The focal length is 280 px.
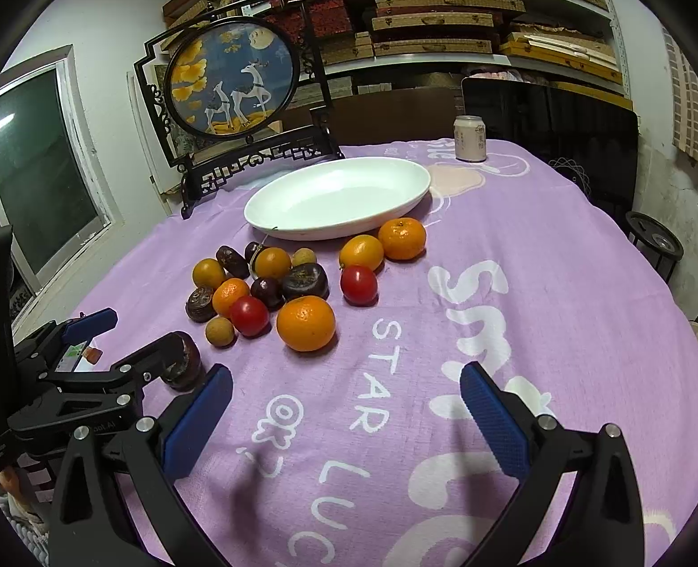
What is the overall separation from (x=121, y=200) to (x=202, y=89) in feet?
3.35

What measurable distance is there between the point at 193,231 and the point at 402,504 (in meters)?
0.50

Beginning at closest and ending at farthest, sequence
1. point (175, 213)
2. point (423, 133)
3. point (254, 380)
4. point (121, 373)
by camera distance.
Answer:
point (121, 373)
point (254, 380)
point (175, 213)
point (423, 133)

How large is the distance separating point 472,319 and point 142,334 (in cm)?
32.5

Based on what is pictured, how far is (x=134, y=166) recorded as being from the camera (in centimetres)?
103.2

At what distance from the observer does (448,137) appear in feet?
3.43

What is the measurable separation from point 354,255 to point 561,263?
0.20 m

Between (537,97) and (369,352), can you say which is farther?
(537,97)

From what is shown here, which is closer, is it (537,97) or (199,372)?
(199,372)

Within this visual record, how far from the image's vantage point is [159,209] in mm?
1247

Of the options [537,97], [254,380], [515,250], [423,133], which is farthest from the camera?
[537,97]

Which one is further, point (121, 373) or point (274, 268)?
point (274, 268)

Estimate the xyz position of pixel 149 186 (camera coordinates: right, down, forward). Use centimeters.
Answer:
(-110.1, -53.9, 115.6)

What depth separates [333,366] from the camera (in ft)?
0.59

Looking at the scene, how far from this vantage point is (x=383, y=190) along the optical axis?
0.39 metres

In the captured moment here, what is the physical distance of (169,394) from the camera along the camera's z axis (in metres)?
0.18

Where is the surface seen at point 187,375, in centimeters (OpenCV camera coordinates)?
(-12.1, 6.8, 17.2)

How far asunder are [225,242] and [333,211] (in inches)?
6.32

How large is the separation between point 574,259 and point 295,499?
298 millimetres

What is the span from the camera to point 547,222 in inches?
10.00

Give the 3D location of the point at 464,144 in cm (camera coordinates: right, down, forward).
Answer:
(22.2, -26.9, 44.8)

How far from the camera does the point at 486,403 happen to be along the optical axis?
0.08m

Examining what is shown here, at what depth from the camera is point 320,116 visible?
1.795 feet
